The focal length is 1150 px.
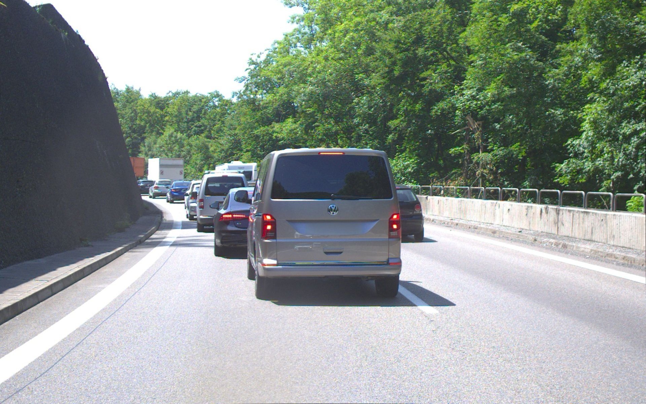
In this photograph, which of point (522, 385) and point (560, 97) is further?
point (560, 97)

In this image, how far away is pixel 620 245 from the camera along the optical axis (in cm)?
2396

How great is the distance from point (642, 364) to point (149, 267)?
39.3 feet

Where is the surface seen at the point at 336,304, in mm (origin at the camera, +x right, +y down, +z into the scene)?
(201, 1324, 14494)

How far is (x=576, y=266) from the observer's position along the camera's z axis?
20.3 meters

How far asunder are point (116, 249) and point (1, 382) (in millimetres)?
15255

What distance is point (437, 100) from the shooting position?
64.0m

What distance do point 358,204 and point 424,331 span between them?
2471 mm

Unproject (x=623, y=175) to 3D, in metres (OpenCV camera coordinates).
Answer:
(9.78, -0.73, 37.24)

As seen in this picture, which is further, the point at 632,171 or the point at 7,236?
the point at 632,171

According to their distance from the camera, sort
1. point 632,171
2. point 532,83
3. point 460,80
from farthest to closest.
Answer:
point 460,80
point 532,83
point 632,171

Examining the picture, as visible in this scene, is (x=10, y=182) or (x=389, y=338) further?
(x=10, y=182)

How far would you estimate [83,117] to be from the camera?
29792 millimetres

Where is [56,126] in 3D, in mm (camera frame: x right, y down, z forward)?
(-5659, -1508, 24646)

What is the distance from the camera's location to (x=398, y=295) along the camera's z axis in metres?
14.4

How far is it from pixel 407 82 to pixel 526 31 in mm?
20304

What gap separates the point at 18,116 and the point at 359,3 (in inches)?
2210

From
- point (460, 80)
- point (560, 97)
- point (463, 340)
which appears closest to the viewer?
point (463, 340)

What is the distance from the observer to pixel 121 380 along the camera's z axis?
892 centimetres

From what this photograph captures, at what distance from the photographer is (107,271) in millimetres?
19453

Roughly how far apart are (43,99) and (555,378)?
55.8 feet

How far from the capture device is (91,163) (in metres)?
28.6

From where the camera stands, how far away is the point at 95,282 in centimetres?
1749
